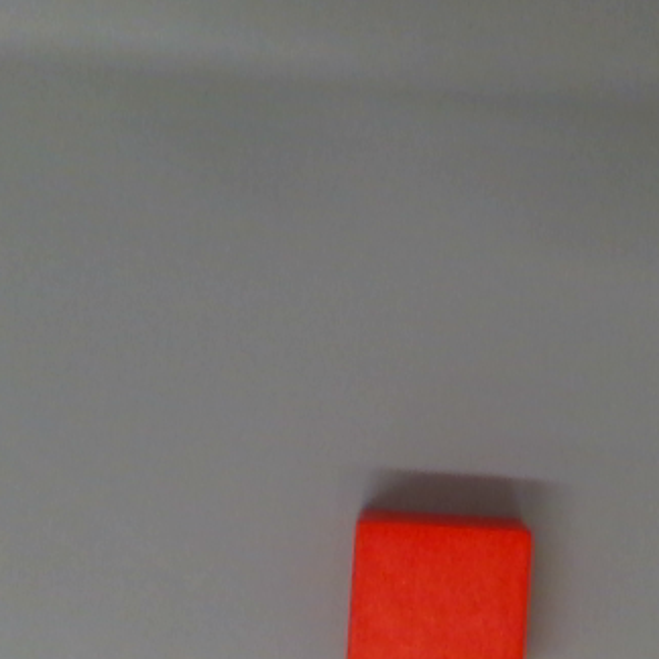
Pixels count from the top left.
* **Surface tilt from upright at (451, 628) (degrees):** 86
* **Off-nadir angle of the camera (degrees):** 3
